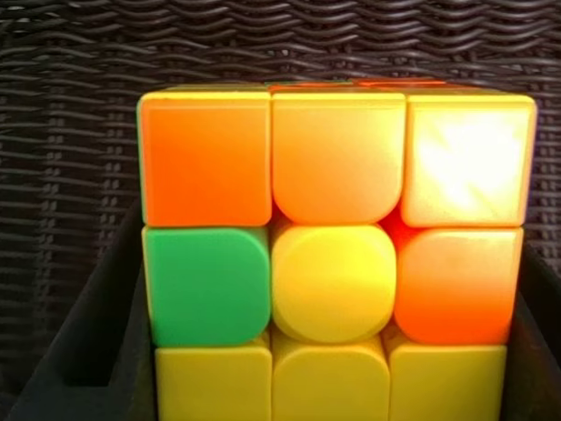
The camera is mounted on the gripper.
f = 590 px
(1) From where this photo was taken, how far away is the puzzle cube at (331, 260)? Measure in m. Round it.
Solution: Approx. 0.09 metres
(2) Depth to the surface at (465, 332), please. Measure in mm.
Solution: Approx. 98 millimetres
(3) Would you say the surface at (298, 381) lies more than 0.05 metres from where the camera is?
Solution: Yes
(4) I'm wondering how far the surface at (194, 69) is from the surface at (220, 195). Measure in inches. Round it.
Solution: Approx. 5 inches
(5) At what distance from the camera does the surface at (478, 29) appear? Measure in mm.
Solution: Approx. 197 millimetres
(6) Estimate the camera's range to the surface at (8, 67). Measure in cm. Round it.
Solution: Approx. 20 centimetres
